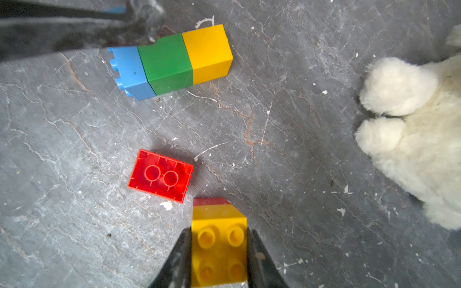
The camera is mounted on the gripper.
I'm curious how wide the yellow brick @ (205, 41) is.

1.4 in.

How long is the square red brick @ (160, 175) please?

1.8 in.

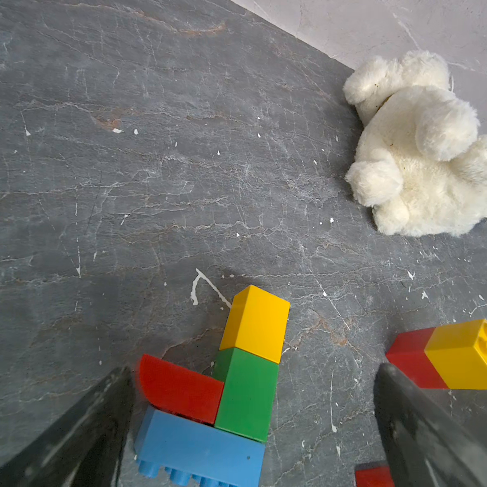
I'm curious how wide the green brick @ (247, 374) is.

1.2 in.

